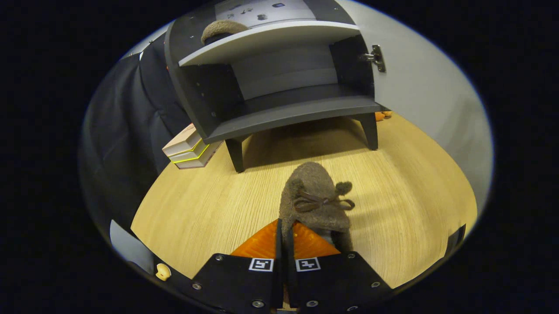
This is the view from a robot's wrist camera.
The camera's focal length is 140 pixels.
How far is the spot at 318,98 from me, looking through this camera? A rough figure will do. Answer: 27 centimetres
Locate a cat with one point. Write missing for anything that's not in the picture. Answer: missing
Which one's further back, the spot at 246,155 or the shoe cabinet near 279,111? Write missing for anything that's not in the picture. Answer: the spot at 246,155
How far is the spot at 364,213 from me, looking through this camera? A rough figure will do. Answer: 17 centimetres
